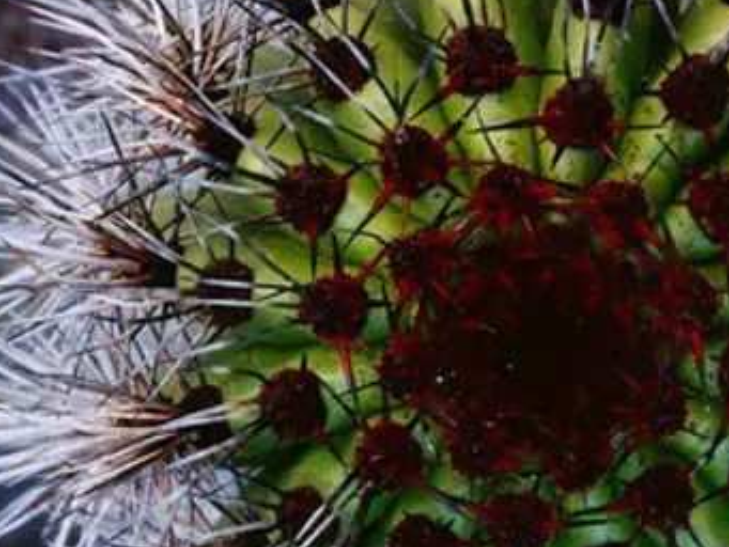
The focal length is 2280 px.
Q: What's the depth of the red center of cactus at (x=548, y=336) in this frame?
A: 30.7 cm
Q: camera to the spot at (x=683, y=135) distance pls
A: 30.9 cm
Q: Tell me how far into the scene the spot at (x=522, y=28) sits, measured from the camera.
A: 31.6 cm
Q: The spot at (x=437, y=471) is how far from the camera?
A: 31.3 cm
